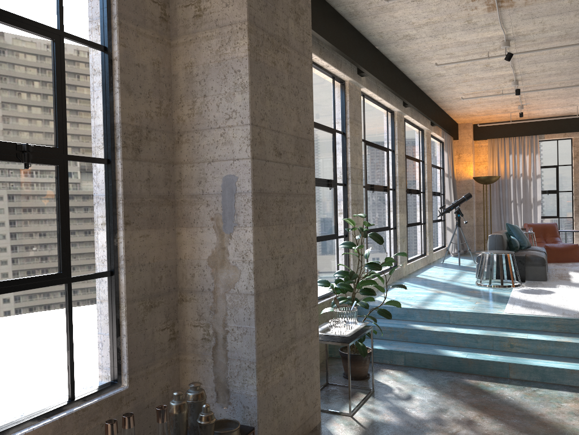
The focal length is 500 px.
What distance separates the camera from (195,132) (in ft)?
10.2

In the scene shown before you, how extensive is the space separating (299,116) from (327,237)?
2.28 metres

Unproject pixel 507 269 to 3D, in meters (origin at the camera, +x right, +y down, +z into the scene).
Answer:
(3.30, 0.79, 7.60)

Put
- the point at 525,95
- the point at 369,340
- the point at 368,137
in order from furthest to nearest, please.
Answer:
1. the point at 525,95
2. the point at 368,137
3. the point at 369,340

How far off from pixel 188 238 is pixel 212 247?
194mm

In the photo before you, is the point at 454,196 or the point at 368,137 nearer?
the point at 368,137

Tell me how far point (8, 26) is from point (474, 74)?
23.4ft

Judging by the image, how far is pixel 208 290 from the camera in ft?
10.2

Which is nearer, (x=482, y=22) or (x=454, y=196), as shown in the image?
(x=482, y=22)

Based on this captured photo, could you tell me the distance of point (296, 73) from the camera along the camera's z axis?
3.49m

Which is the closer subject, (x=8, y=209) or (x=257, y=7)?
(x=8, y=209)

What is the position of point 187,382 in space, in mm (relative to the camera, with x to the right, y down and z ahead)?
(-650, 1046, 3193)

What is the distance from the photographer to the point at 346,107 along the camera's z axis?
6.12 m

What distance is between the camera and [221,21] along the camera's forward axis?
3014mm

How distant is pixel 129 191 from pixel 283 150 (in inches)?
40.4

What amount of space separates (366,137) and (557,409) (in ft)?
13.4

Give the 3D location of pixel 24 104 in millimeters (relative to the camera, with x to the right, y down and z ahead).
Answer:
(-1247, -530, 2355)

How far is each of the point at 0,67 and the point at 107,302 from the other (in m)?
1.29

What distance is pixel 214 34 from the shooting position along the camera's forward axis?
120 inches

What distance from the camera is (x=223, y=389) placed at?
10.1 ft

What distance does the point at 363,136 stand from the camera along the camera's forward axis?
6785 millimetres

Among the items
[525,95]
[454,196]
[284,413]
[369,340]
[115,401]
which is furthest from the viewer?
[454,196]

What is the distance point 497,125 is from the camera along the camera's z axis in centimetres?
1240
